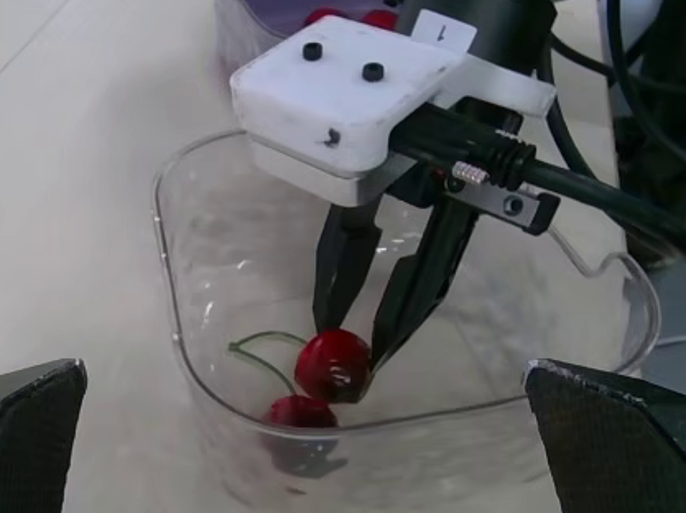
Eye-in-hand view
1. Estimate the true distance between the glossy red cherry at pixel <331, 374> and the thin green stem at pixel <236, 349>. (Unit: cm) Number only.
5.1
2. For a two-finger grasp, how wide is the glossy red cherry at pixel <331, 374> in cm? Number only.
2.8
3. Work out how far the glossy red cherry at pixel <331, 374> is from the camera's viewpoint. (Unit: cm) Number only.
24.6
